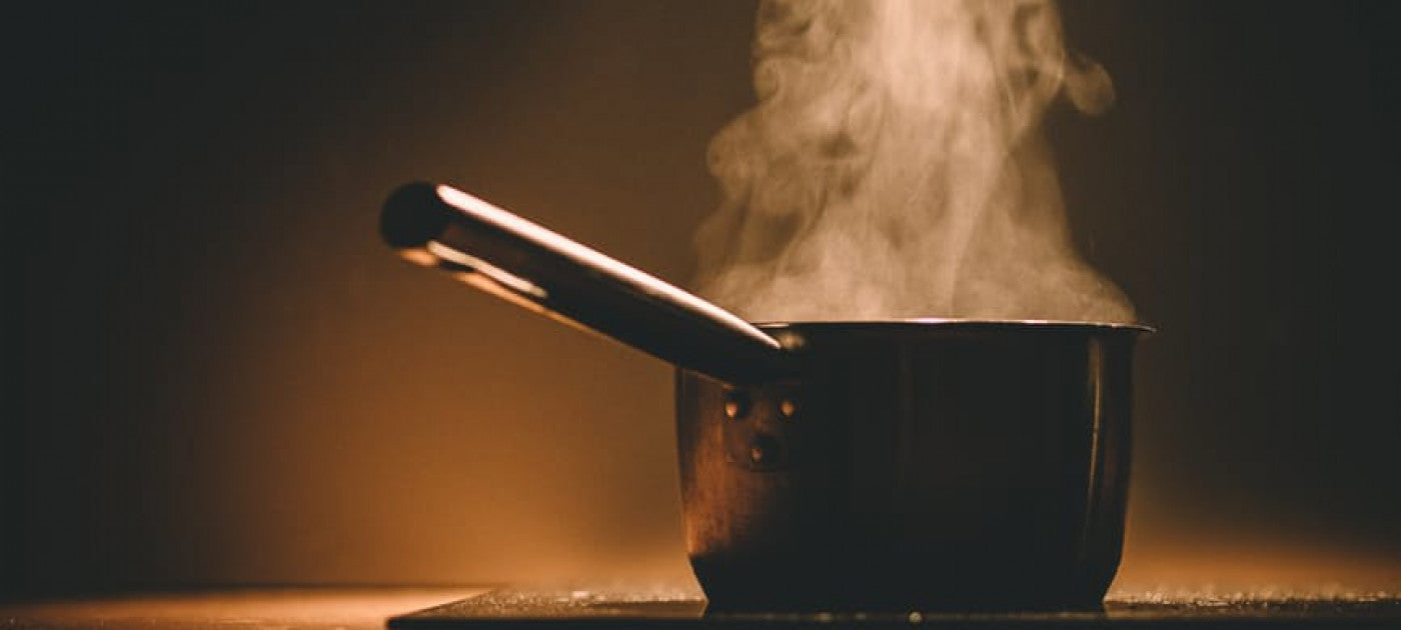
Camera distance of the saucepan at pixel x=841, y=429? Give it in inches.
33 in

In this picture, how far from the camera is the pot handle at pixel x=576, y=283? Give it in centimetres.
74 cm

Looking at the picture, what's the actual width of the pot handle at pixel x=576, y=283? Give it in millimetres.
25 mm

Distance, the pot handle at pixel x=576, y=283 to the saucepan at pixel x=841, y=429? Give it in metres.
0.13 m

